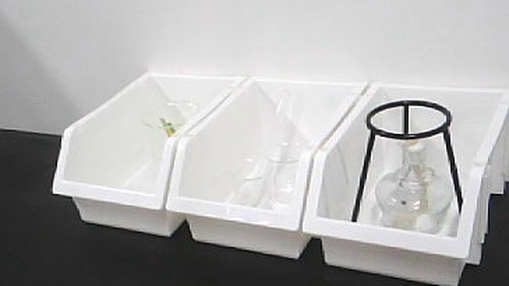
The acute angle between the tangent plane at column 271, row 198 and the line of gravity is 87 deg.
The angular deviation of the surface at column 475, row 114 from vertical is 35 deg.
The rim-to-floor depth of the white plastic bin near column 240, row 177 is 10 cm.
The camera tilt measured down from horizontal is 26 deg.
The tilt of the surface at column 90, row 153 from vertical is 10 deg.
